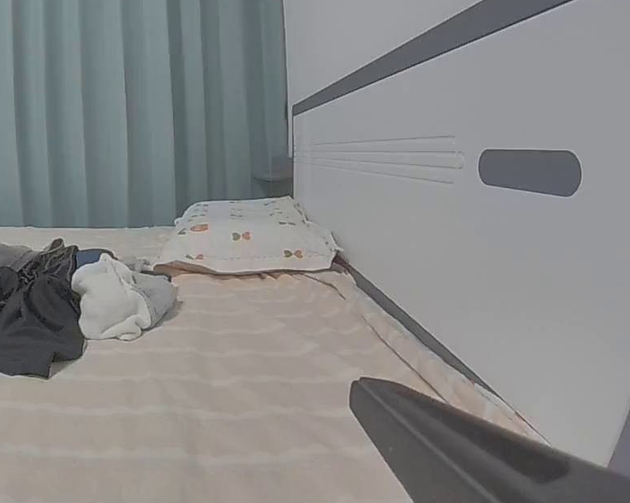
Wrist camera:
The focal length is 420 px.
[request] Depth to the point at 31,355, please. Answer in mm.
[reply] It's roughly 484 millimetres from the lens.
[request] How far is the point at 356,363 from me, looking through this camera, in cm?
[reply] 61 centimetres.
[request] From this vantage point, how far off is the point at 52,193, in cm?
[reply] 162 centimetres.
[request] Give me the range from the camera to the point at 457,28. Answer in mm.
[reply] 500 millimetres or so.
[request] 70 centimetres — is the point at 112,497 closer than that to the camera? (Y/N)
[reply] Y
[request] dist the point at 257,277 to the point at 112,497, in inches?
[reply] They're about 27 inches apart.
